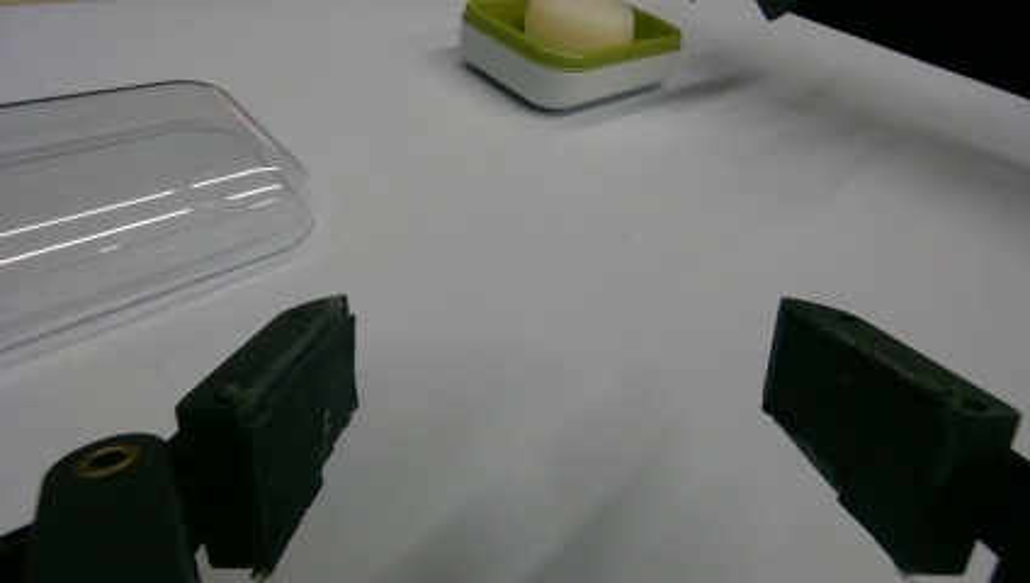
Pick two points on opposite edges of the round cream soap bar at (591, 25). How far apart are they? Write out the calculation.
Real span ≈ 6.5 cm
Edge pixels: (525, 25), (632, 25)
Apparent span = 632 - 525 = 107 px
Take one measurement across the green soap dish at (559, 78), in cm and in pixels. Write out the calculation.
Real span ≈ 13.4 cm
Edge pixels: (462, 49), (670, 63)
Apparent span = √((670 - 462)² + (63 - 49)²) = 208 px
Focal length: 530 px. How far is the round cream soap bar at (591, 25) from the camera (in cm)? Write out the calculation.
Depth = focal length × real span / apparent span = 530 × 6.5 / 107 = 32.2 cm
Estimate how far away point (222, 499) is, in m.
0.06
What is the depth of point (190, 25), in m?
0.31
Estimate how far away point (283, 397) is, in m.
0.07
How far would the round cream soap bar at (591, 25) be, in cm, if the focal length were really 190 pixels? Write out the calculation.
Depth = focal length × real span / apparent span = 190 × 6.5 / 107 = 11.5 cm
